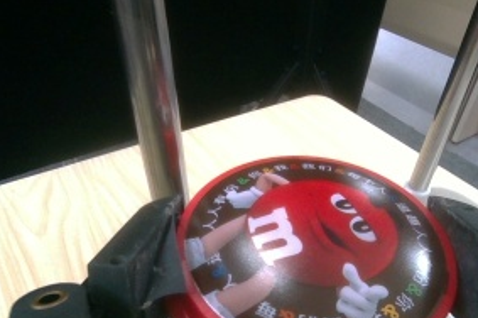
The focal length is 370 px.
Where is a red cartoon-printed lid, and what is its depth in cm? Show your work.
Pixel: (318, 256)
Opposite edges: (188, 274), (455, 274)
Size in the image = 455 - 188 = 267 px
True size ~ 5.8 cm
Distance = focal length * true size / size in the image = 370 * 5.8 / 267 = 8.0 cm
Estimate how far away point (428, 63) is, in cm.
189.1
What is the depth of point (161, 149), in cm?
10.3
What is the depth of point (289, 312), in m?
0.070
